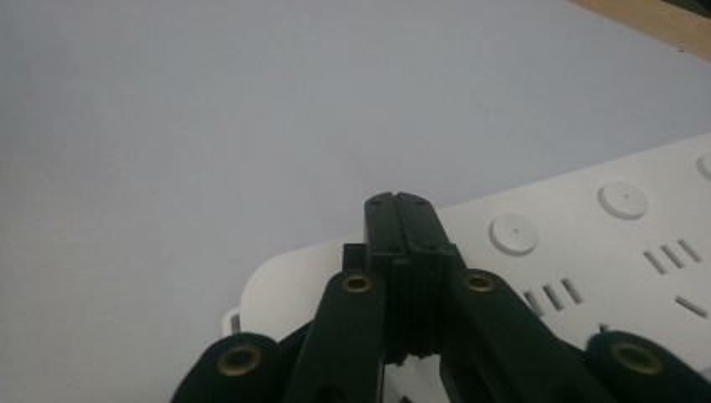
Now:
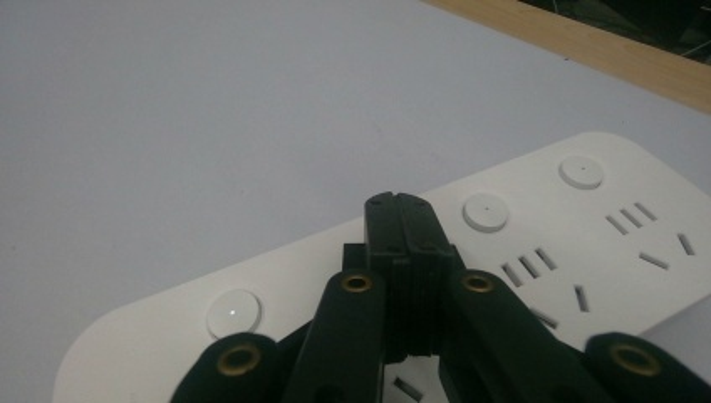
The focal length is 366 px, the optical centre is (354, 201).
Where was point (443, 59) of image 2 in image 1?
[546, 43]
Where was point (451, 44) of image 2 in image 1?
[554, 28]
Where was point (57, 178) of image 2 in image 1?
[181, 131]
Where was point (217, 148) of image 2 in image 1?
[326, 115]
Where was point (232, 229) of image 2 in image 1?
[348, 193]
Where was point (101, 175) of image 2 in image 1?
[220, 131]
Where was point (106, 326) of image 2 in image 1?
[274, 268]
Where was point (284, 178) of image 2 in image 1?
[394, 150]
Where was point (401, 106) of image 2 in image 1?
[505, 88]
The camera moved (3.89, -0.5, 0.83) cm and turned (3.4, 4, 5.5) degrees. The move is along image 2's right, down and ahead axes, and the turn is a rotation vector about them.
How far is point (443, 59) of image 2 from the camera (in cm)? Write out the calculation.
In image 1: (546, 43)
Lens distortion: small
Corrected for the turn = (546, 43) rotated by (-3.4, -4, -5.5) degrees = (497, 57)
Shift in x = 497 - 443 = 54 px
Pixels from centre = 497 - 354 = 143 px
Depth = (focal length * move right - pixels from centre * move ahead) / shift = (366 * 3.89 - 143 * 0.83) / 54 = (1423.74 - 118.69) / 54 = 1305.05 / 54 = 24.2 cm
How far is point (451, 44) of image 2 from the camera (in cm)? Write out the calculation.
In image 1: (554, 28)
Lens distortion: small
Corrected for the turn = (554, 28) rotated by (-3.4, -4, -5.5) degrees = (502, 43)
Shift in x = 502 - 451 = 51 px
Pixels from centre = 502 - 354 = 148 px
Depth = (focal length * move right - pixels from centre * move ahead) / shift = (366 * 3.89 - 148 * 0.83) / 51 = (1423.74 - 122.84) / 51 = 1300.9 / 51 = 25.5 cm
